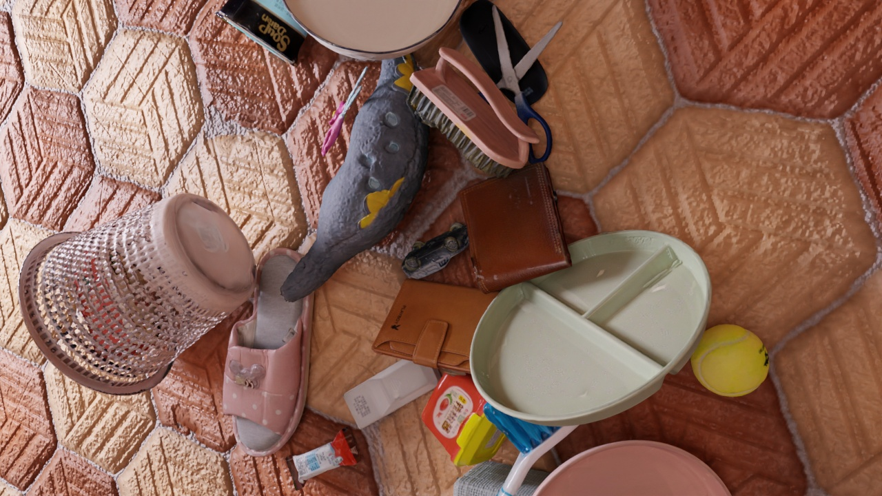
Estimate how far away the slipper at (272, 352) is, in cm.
80.3
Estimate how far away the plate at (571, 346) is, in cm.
57.5
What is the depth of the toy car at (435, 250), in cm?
71.1
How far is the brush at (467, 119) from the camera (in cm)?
65.1
